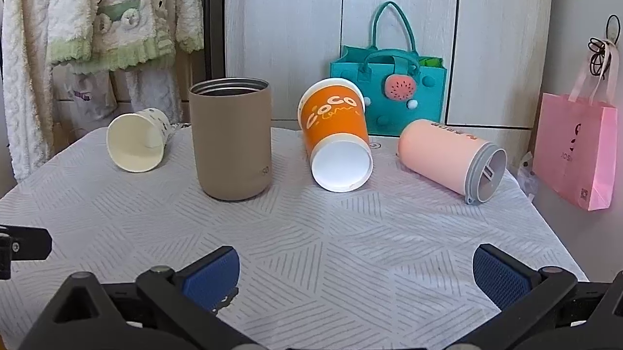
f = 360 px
Operator: Tell me the distance from the viewpoint to the pink bag at 575,153. Report lengths in cm. Format: JSON
Robot: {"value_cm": 84.3}
Operator: Which is nearest the camera out of the teal bag at 387,90 and the cream paper cup at 138,141? Format: JSON
Robot: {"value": "cream paper cup"}
Operator: Do you know how wide the pink tumbler at 453,161 is (cm)? Format: JSON
Robot: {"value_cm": 5.9}
Operator: farther from camera: the tan tumbler at 231,138 or the pink tumbler at 453,161? Format: JSON
Robot: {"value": "pink tumbler"}
Operator: Roughly how far is the tan tumbler at 231,138 from the cream paper cup at 138,141 in the actual scene (cm)? Format: JSON
Robot: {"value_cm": 15.5}
Operator: What distance is there between the teal bag at 387,90 and the orange cup at 336,141 (cm)? Format: JSON
Robot: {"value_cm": 57.7}
